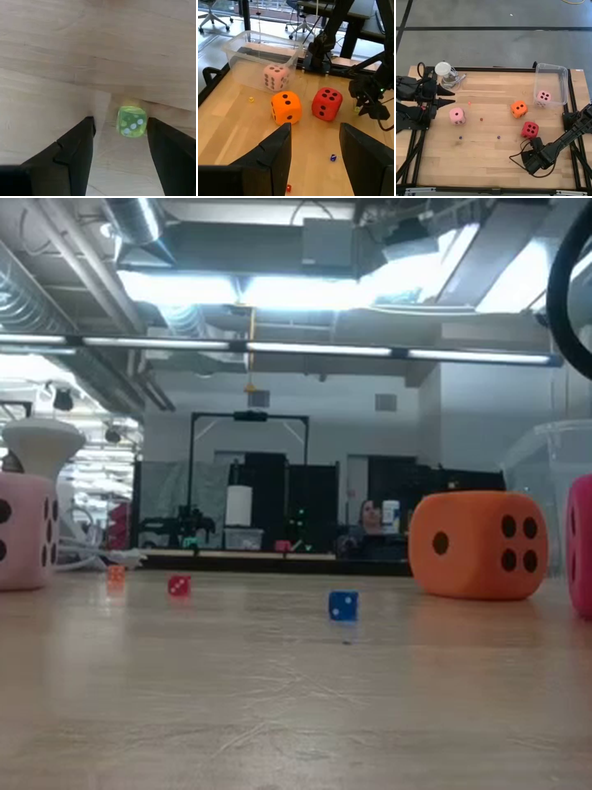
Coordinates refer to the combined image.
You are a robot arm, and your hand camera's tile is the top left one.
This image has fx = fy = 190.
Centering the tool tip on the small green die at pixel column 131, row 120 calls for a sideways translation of 0.3 cm right.
